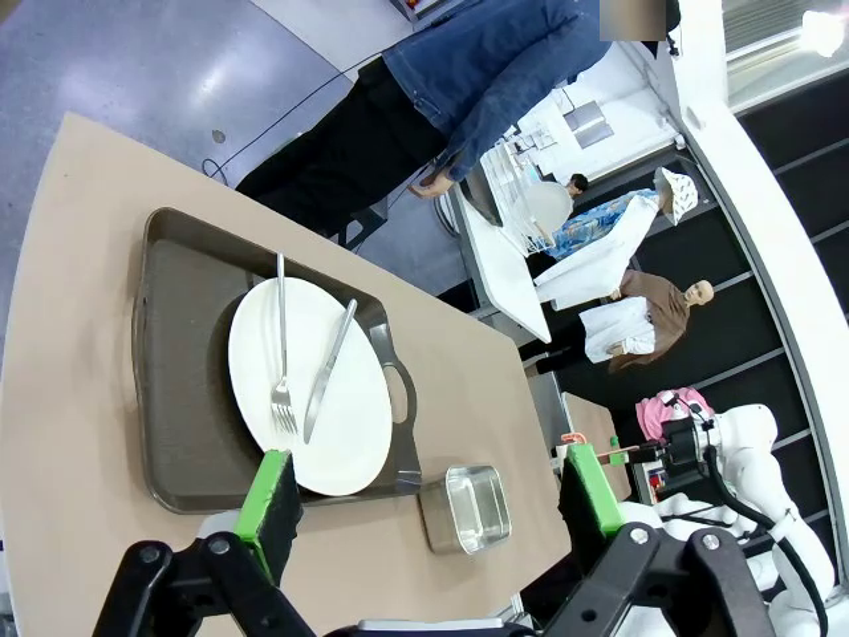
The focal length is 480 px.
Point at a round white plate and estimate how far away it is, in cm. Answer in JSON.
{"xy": [342, 457], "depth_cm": 52.4}
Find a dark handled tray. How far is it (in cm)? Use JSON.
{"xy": [202, 454], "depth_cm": 38.4}
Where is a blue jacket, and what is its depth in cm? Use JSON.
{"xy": [487, 63], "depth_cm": 99.3}
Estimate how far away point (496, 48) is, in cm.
96.6
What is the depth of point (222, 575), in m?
0.083
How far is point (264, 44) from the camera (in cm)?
235.4
